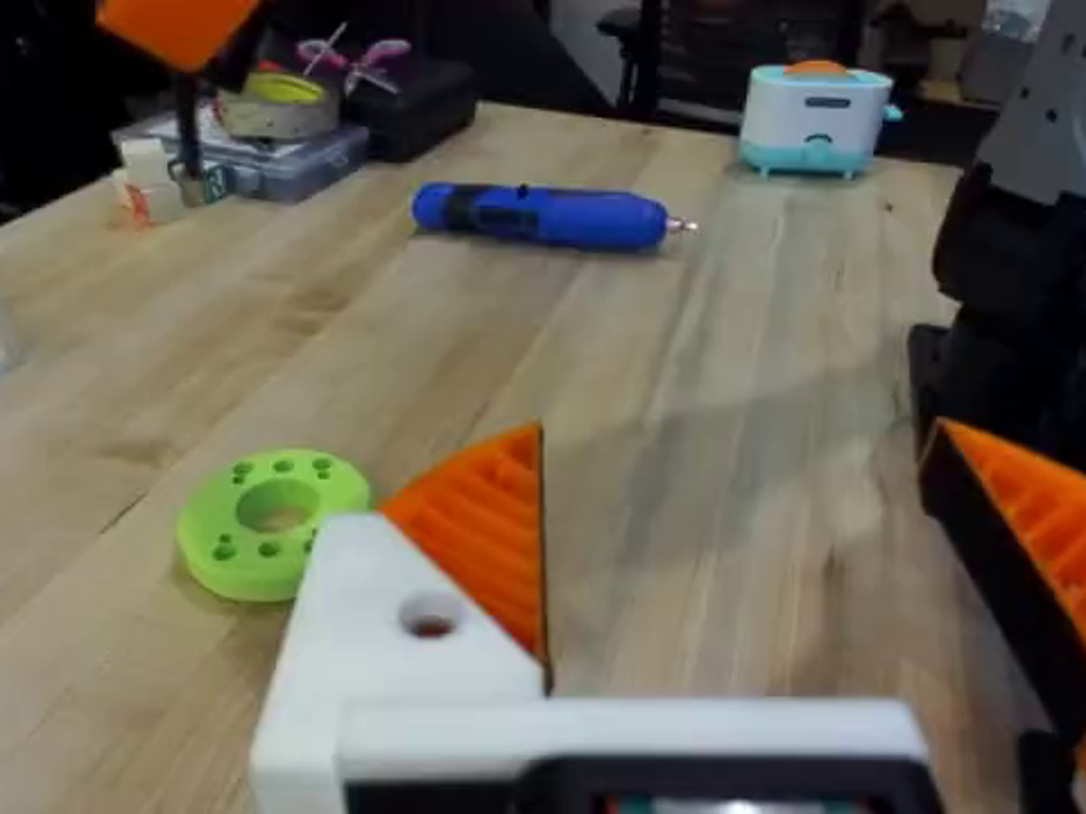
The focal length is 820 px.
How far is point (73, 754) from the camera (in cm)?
30.1
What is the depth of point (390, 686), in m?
0.118
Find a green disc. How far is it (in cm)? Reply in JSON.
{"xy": [247, 521], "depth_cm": 39.0}
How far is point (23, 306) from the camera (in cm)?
55.8
